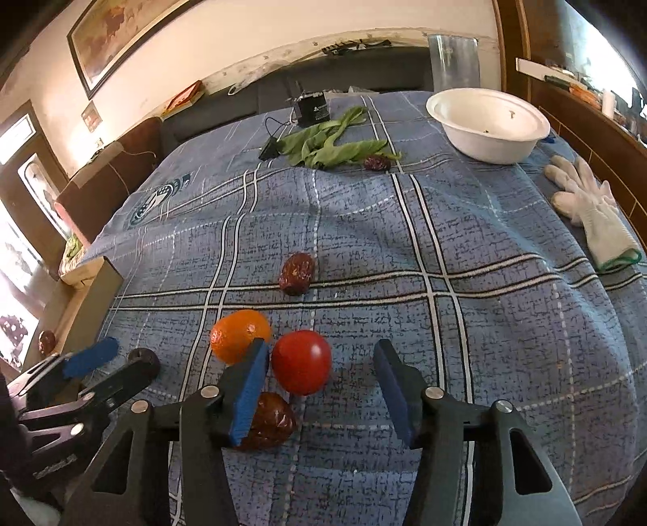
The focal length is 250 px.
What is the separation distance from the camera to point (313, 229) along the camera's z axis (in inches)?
7.06

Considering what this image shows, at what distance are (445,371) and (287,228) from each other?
14.5 cm

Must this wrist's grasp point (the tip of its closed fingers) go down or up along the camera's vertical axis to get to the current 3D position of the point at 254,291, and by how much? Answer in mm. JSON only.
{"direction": "up", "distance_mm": 28}

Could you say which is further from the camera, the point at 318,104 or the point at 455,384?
the point at 318,104

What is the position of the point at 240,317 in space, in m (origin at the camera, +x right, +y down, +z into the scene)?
(-0.042, 0.020, 0.127)

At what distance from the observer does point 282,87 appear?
0.93 metres

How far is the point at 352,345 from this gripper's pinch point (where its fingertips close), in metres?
0.02

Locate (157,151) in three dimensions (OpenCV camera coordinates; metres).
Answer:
(-1.109, -0.877, 1.271)

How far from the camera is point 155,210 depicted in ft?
1.01

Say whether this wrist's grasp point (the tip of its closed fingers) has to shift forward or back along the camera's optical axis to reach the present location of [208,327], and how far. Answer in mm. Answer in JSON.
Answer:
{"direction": "forward", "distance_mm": 32}

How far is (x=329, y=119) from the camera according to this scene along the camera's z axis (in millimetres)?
362

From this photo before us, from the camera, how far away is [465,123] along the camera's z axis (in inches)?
8.76

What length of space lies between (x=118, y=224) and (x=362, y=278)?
468 millimetres

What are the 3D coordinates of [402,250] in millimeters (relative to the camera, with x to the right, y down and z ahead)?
(55, -19, 159)

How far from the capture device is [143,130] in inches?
46.14

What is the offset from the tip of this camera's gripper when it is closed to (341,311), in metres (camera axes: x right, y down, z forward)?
(0.011, -0.018, 0.014)

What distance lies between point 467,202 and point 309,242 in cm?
12.3

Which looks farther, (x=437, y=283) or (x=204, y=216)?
(x=204, y=216)

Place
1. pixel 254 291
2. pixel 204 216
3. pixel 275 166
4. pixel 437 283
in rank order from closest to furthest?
pixel 437 283, pixel 254 291, pixel 204 216, pixel 275 166

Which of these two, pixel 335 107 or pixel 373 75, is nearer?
pixel 335 107

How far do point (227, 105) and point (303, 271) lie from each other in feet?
4.50

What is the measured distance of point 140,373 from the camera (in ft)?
0.40

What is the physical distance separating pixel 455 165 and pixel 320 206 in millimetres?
142

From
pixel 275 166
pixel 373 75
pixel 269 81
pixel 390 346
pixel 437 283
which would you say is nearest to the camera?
pixel 390 346

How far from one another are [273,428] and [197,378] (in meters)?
0.07

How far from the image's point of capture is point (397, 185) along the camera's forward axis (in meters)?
0.17

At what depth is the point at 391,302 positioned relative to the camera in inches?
5.47
